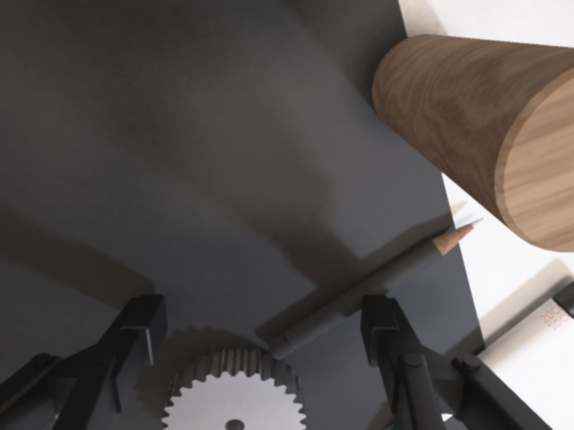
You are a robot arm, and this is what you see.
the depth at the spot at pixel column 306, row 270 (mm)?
The depth is 150 mm.
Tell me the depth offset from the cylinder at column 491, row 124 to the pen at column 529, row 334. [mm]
Depth difference is 94 mm.
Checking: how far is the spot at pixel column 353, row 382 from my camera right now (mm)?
About 171 mm.
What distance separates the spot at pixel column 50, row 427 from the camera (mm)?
Depth: 172 mm.
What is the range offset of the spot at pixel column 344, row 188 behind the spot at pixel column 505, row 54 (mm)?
Roughly 67 mm.
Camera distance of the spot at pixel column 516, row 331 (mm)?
Looks like 159 mm.
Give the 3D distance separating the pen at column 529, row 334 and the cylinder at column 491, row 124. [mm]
That's roughly 123 mm.
